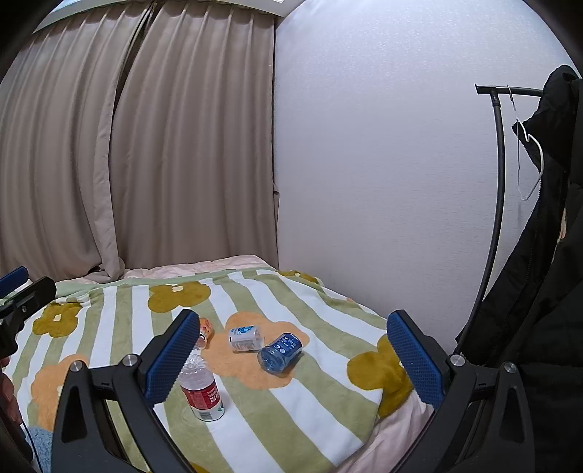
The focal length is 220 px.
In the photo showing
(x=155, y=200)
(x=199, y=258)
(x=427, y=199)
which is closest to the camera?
(x=427, y=199)

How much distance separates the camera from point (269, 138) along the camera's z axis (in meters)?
1.260

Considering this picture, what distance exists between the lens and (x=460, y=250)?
1.679 feet

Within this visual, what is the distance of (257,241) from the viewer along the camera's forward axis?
1.370 meters

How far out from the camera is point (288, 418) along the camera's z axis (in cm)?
29.7

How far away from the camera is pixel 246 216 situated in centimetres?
128.0

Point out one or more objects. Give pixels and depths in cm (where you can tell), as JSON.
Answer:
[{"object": "black clothes rack", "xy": [499, 182]}, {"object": "dark coat", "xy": [547, 291]}, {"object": "orange cup", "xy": [206, 329], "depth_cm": 50.4}, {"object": "blue cup", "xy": [280, 352], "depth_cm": 40.6}, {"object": "white cup", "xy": [246, 338], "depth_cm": 46.9}]

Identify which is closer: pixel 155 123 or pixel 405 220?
pixel 405 220

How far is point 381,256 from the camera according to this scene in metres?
0.769

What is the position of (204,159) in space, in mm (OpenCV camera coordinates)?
(-472, -477, 1092)

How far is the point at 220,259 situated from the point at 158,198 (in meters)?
0.491

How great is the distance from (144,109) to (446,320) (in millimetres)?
1626

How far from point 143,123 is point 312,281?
117.0cm

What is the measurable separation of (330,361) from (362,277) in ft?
1.541

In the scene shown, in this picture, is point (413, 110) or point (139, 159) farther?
point (139, 159)

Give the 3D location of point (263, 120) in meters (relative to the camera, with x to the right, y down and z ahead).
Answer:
(-0.169, -0.776, 1.220)

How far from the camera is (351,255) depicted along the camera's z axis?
0.893 m

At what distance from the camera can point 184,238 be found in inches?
44.21
